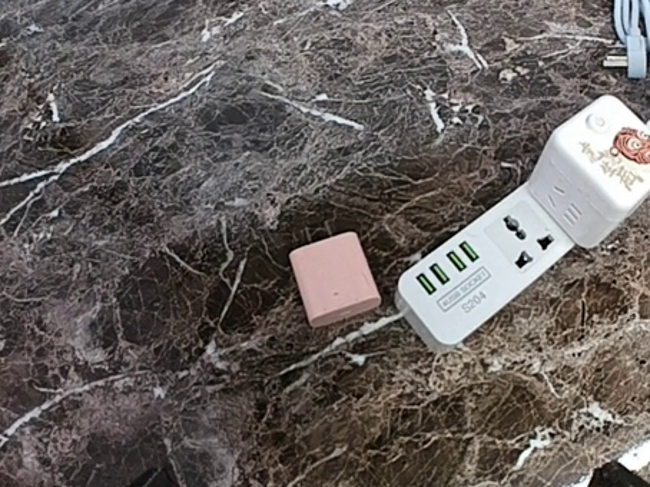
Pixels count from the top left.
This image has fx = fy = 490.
Turn this photo 90° to the right: does the pink block seen at (331, 271) end up above or below the white power strip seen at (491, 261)? -> Above
To back away from the white power strip, should the gripper move toward the left or right side of the image? -> Left
